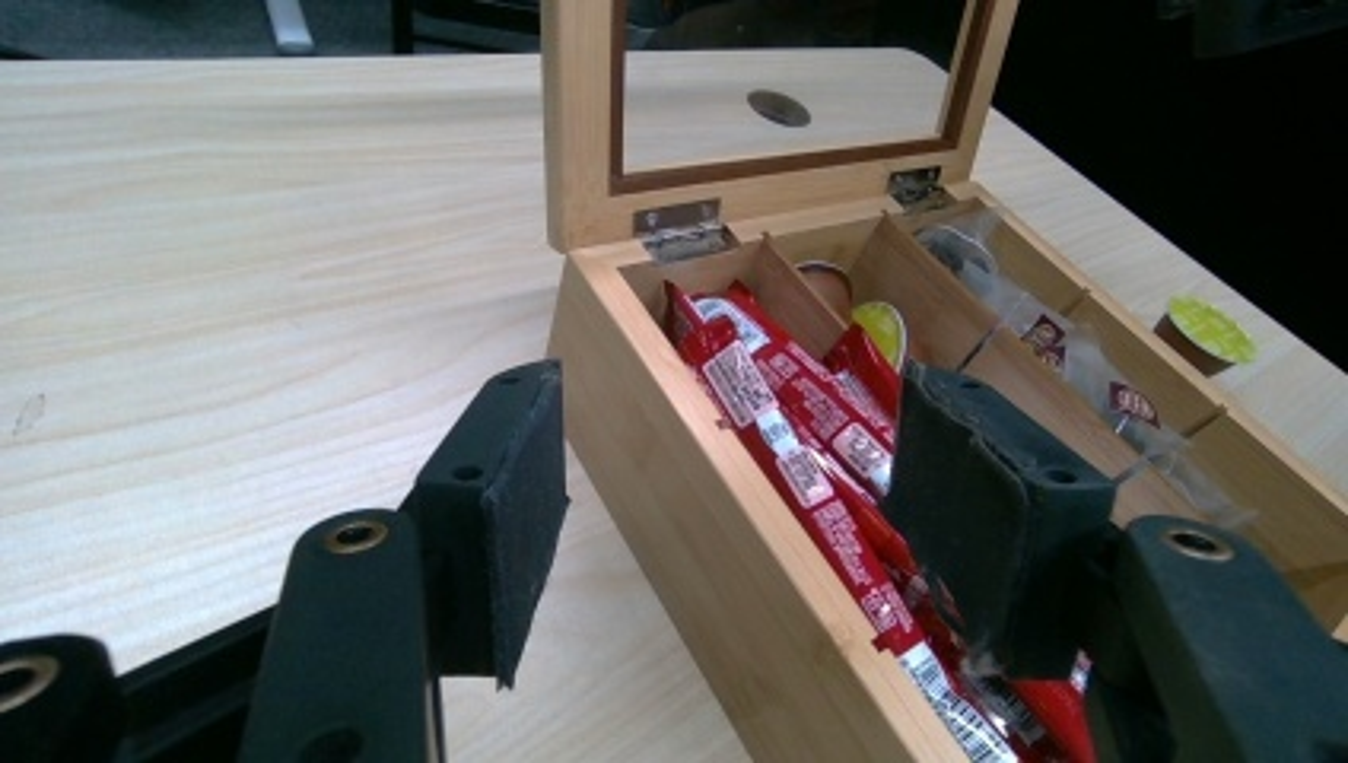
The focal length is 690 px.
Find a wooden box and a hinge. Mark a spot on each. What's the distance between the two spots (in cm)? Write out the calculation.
Wooden box: pixel (821, 701), depth ≈ 17.4 cm
Hinge: pixel (681, 230), depth ≈ 25.3 cm
Offset across the image ≈ 14.1 cm
Depth offset = 25.3 − 17.4 = 7.9 cm
Straight-line distance = √(offset across the image² + depth offset²) = √(14.1² + 7.9²) = 16.2 cm
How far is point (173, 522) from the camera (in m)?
0.212
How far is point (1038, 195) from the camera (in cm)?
53.0
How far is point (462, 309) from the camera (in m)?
0.299
